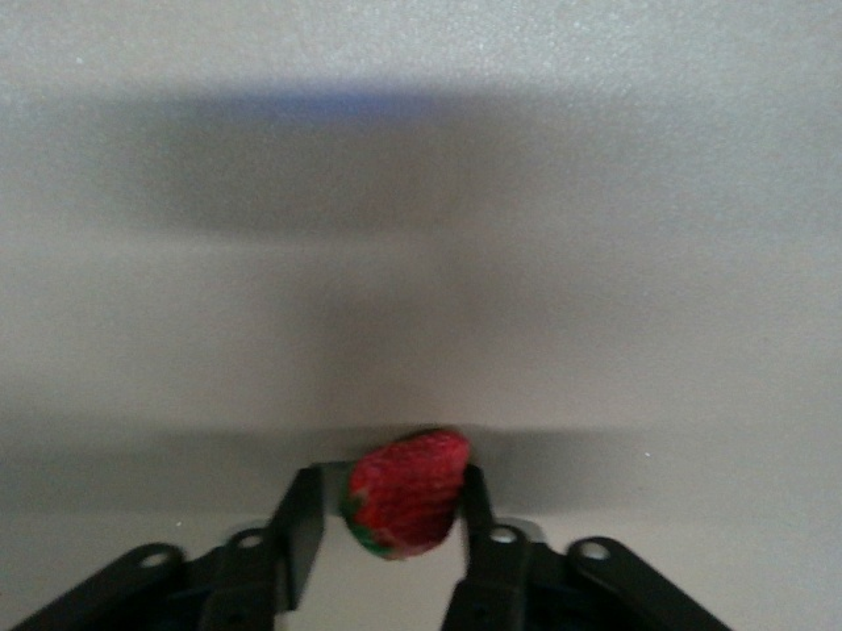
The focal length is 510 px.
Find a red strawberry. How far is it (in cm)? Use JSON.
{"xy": [401, 498], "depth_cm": 14.3}
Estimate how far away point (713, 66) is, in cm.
11.2
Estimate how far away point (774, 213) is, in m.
0.124
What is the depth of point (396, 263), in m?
0.132
